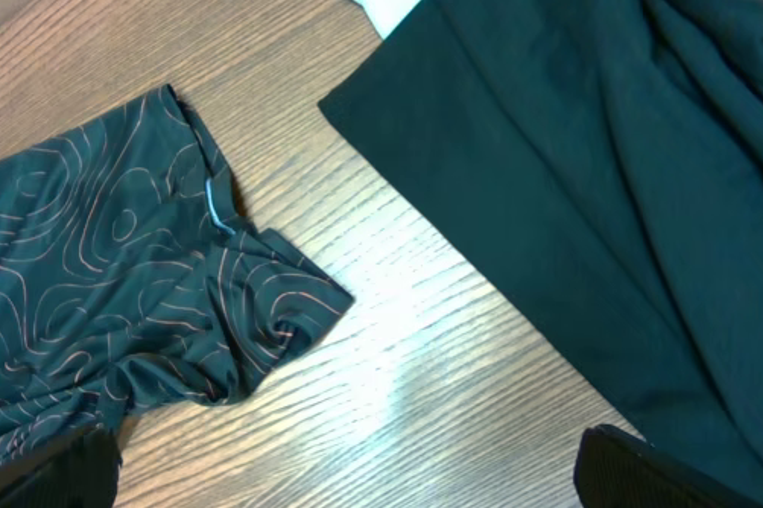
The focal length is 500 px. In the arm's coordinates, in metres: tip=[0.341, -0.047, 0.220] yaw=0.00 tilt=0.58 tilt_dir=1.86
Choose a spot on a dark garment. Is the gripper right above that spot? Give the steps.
Dark garment: pixel (599, 131)
Where the gripper would land: (411, 366)
Offset right in the image ≈ 0.113 m
Offset up in the image ≈ 0.141 m
Image right, in the arm's axes = (cos(yaw), sin(yaw)) = (cos(0.00), sin(0.00)) = (1.000, 0.000)
Image up, in the arm's axes = (-sin(yaw), cos(yaw)) = (0.000, 1.000)
Move = offset right × image right + offset up × image up = 0.113 × (1.000, 0.000) + 0.141 × (0.000, 1.000) = (0.113, 0.141) m
Goal = tip + move = (0.341, -0.047) + (0.113, 0.141) = (0.454, 0.094) m
Length of the move = √(0.113² + 0.141²) = 0.181 m
Lined up (within 0.02 m)? 0.181 ≥ 0.02, so no
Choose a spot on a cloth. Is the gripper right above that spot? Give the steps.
Cloth: pixel (82, 298)
Where the gripper would land: (411, 366)
Offset right in the image ≈ -0.247 m
Offset up in the image ≈ 0.045 m
Image right, in the arm's axes = (cos(yaw), sin(yaw)) = (cos(0.00), sin(0.00)) = (1.000, 0.000)
Image up, in the arm's axes = (-sin(yaw), cos(yaw)) = (0.000, 1.000)
Move = offset right × image right + offset up × image up = -0.247 × (1.000, 0.000) + 0.045 × (0.000, 1.000) = (-0.247, 0.045) m
Goal = tip + move = (0.341, -0.047) + (-0.247, 0.045) = (0.094, -0.002) m
Length of the move = √((-0.247)² + 0.045²) = 0.251 m
Lined up (within 0.02 m)? 0.251 ≥ 0.02, so no
